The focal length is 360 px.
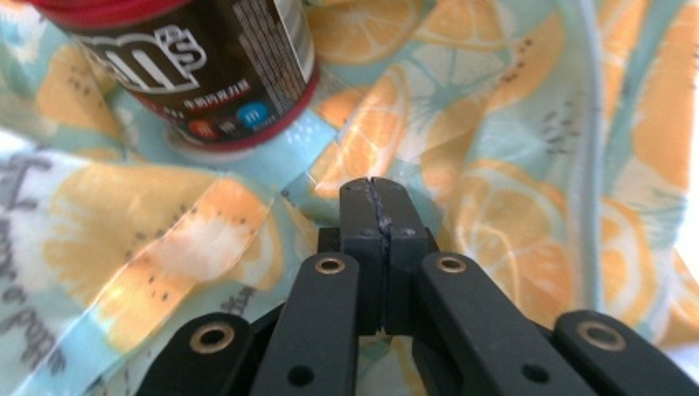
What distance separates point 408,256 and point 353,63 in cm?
8.7

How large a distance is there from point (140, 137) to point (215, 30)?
0.239ft

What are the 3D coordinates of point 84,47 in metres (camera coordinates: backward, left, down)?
(-0.087, 0.065, -0.037)

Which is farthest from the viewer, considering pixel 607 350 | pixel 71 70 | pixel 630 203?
pixel 71 70

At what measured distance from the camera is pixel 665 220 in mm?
101

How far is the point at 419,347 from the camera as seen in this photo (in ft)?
0.25

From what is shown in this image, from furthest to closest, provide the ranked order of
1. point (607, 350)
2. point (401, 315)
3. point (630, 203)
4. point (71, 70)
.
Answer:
1. point (71, 70)
2. point (630, 203)
3. point (401, 315)
4. point (607, 350)

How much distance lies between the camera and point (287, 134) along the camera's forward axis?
129 millimetres

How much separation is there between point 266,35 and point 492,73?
7.6 cm

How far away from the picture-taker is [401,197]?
3.67 inches

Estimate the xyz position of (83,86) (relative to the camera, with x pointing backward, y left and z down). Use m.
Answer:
(-0.133, 0.099, -0.041)

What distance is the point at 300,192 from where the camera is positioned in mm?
106

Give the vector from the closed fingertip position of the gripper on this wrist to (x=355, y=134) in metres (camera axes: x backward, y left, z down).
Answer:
(-0.012, 0.007, -0.028)

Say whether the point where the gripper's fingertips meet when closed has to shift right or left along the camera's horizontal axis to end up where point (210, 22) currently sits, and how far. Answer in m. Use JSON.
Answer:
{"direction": "left", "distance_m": 0.042}

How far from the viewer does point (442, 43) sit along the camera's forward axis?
0.13m

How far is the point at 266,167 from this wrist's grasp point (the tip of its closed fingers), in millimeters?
40

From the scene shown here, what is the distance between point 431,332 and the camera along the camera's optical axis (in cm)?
7.2

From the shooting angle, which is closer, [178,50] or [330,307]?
[330,307]

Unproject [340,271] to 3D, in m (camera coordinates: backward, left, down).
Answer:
(-0.070, 0.002, 0.014)

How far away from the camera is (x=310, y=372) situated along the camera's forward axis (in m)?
0.05

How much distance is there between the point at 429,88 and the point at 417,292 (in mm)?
80

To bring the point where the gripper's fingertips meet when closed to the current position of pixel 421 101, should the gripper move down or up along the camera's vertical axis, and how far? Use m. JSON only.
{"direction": "up", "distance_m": 0.041}

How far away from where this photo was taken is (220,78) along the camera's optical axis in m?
0.10

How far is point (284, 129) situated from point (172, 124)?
0.120 ft

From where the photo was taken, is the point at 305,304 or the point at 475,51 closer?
the point at 305,304

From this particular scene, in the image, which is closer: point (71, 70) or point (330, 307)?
point (330, 307)
